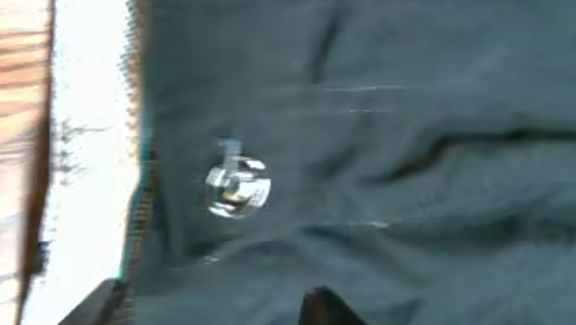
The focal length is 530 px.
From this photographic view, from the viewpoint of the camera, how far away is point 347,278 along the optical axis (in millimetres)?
189

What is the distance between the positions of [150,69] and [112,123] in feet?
0.053

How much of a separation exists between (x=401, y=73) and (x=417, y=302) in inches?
3.63

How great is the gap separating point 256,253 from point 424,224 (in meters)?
0.068

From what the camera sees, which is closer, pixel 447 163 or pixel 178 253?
pixel 178 253

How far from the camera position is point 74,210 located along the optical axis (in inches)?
5.10

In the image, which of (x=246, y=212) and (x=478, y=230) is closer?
(x=246, y=212)

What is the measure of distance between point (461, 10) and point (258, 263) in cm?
10.1

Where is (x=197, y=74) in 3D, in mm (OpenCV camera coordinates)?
(-23, -23, 134)

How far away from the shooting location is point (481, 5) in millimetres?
174

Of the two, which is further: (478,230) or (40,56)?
(478,230)

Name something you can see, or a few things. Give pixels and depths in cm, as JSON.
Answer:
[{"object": "metal snap", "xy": [237, 187], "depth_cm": 15.2}, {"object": "dark fabric", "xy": [481, 66], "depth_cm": 18.5}]

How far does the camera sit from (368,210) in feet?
0.601

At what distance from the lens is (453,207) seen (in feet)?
0.675

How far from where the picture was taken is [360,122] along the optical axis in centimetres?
16.9

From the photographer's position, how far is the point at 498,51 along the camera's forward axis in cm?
18.6

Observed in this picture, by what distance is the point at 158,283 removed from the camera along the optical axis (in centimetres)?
15.2

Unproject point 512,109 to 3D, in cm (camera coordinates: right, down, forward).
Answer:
(7.9, -2.0, 20.1)
